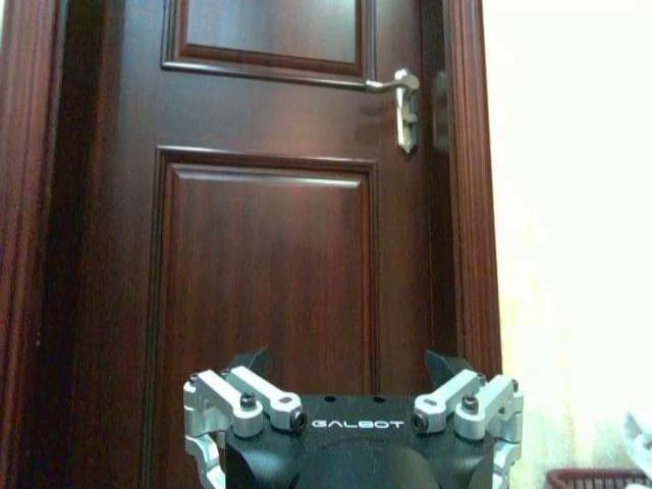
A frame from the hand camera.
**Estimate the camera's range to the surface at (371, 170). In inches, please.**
27.8

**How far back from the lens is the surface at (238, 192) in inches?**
25.7

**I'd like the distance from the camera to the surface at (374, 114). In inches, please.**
28.4

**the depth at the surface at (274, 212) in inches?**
26.1

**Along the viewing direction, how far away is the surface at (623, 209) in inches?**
27.7

